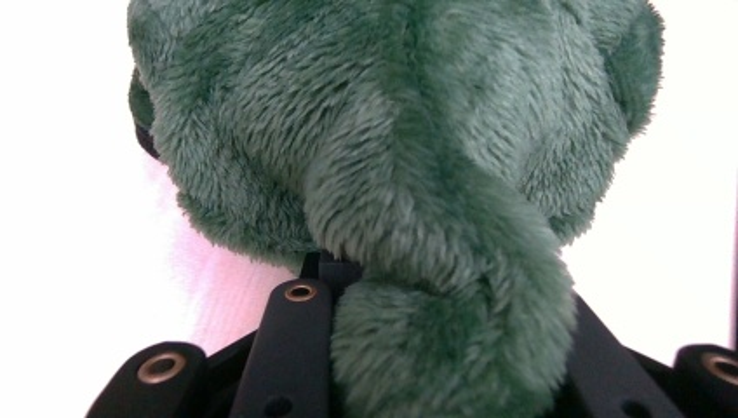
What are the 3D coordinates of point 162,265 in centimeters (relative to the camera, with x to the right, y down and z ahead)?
(-8.5, 2.4, 15.5)

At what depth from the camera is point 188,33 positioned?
8.2 centimetres

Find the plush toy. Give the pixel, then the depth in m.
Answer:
(409, 175), 0.070 m

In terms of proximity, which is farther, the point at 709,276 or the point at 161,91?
the point at 709,276

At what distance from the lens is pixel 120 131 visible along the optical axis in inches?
6.65

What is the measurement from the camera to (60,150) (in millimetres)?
164

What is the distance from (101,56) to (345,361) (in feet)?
0.637

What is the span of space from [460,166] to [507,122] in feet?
0.056

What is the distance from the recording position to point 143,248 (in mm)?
157

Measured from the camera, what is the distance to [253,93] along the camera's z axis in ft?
0.264

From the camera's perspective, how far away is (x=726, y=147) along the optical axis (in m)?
0.195

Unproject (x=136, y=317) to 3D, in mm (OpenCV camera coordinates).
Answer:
(-92, 44, 149)

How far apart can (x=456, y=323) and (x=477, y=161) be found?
33mm

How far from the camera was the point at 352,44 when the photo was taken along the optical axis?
7.6 centimetres

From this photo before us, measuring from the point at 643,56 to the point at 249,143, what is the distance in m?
0.094

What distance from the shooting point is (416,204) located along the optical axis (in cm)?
6.9

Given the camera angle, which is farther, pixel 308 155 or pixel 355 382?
pixel 308 155

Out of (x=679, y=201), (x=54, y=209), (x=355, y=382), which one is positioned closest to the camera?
(x=355, y=382)
